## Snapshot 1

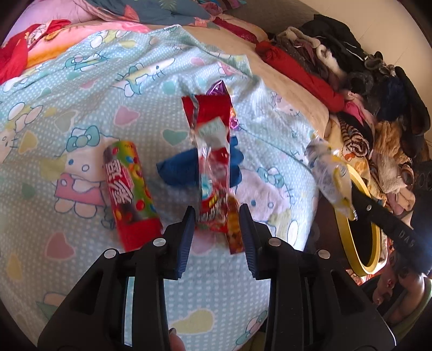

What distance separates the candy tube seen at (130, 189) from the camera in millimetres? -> 108
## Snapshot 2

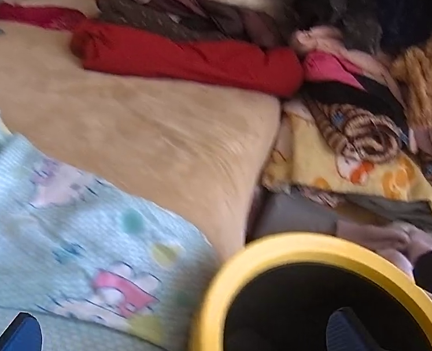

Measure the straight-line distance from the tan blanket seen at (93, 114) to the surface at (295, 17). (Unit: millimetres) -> 532
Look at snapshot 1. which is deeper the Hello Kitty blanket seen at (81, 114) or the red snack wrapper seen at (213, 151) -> Hello Kitty blanket
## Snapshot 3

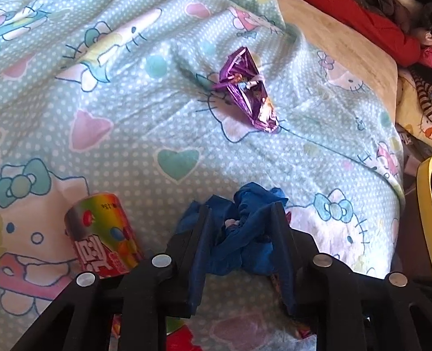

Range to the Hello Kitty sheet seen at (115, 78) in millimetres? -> 189
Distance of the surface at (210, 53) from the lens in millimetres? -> 241
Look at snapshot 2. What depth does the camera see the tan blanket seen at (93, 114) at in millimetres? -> 537
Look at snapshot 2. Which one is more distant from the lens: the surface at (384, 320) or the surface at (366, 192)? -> surface at (366, 192)
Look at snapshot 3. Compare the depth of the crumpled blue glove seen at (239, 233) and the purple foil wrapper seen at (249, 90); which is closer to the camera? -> crumpled blue glove
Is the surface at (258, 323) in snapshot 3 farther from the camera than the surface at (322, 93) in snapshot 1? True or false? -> false
